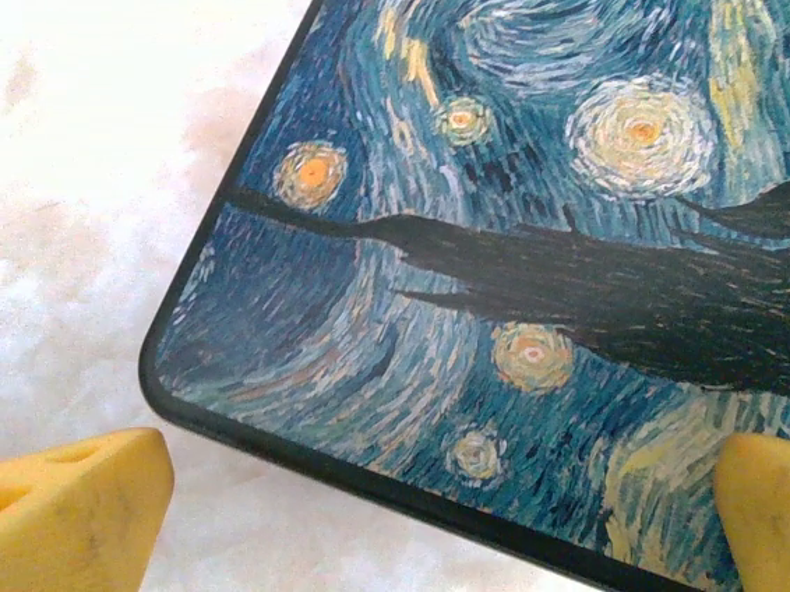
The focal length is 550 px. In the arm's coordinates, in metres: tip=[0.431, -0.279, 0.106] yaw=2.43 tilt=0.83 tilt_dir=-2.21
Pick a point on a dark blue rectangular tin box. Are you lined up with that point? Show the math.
Dark blue rectangular tin box: pixel (559, 201)
Where the gripper would land, going straight down: (444, 462)
Gap right in the picture ≈ 0.024 m
Gap up in the picture ≈ 0.050 m
Picture right, in the arm's axes = (cos(yaw), sin(yaw)) = (cos(2.43), sin(2.43)) = (-0.757, 0.653)
Picture up, in the arm's axes = (-sin(yaw), cos(yaw)) = (-0.653, -0.757)
Move = gap right * picture right + gap up * picture up = 0.024 * (-0.757, 0.653) + 0.050 * (-0.653, -0.757) = (-0.051, -0.022) m
Goal = tip + move = (0.431, -0.279) + (-0.051, -0.022) = (0.380, -0.301) m
Length of the move = sqrt((-0.051)^2 + (-0.022)^2) = 0.056 m
Lined up (within 0.02 m)? 0.056 >= 0.02, so no
